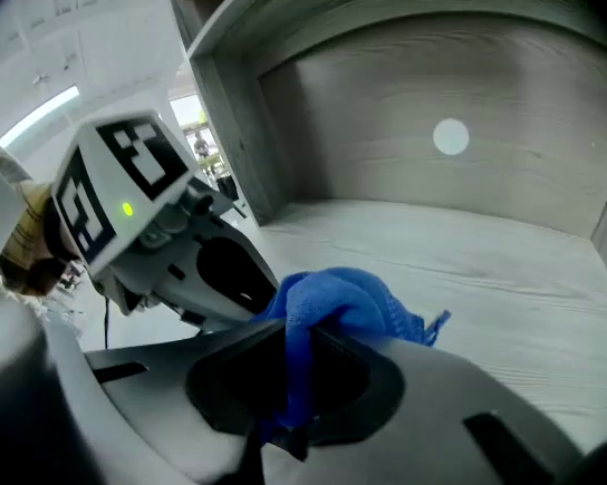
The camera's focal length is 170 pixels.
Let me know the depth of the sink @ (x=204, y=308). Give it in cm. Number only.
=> Can't see any sink
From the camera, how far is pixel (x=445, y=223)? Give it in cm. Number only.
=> 20.2
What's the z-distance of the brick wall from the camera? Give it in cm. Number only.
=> Brick wall not visible
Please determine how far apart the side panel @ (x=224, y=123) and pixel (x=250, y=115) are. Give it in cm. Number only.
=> 6.0
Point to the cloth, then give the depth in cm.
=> (x=335, y=301), 9.8 cm
